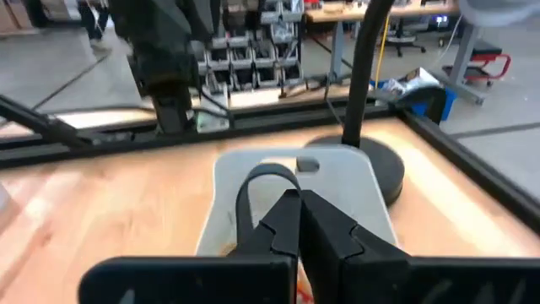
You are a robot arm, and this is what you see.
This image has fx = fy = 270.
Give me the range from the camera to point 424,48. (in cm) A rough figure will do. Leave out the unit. 340
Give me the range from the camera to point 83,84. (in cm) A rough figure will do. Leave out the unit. 308
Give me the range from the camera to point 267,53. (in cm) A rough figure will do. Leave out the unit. 205
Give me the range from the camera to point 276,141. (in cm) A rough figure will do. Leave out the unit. 42
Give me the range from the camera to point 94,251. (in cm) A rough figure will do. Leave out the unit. 27
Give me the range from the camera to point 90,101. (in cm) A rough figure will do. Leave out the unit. 266
